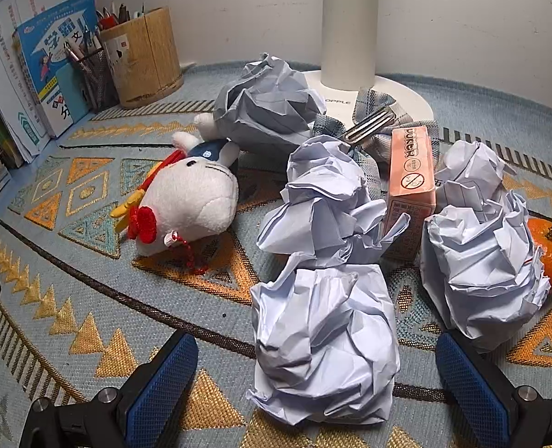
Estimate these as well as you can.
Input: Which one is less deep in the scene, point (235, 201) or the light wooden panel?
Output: Not in frame
Input: Find a crumpled white paper ball and give the pixel.
Output: (325, 344)
Input: Find the distance between point (148, 366) and the camera. Report lengths in mm. Leave out the unit.
Output: 81
Input: does the white plush toy exceed 50 millimeters in distance from the camera
True or false?
Output: True
Input: Where in the image do you see the pink box, and how far from the camera (in mm)?
Output: (411, 183), 102 millimeters
